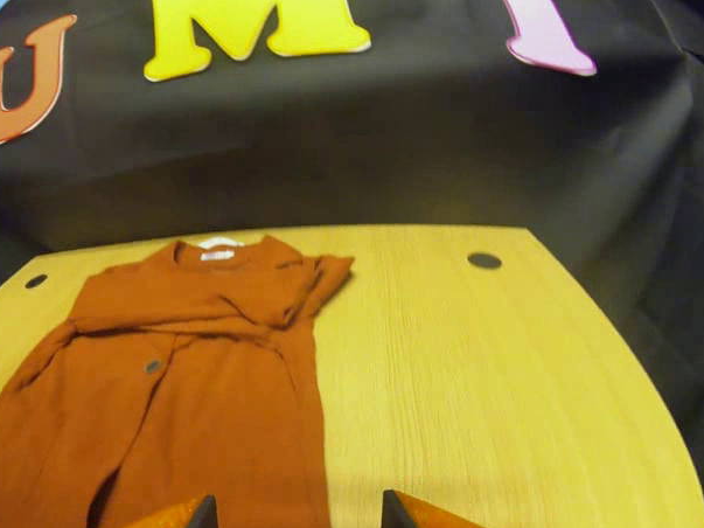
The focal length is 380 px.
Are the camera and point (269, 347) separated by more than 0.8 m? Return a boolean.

false

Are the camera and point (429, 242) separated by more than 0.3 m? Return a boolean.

true

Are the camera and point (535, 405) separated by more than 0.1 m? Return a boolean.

true

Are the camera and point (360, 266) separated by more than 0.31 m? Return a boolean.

true

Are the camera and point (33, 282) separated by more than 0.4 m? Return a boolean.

true

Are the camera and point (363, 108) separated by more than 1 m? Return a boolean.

false

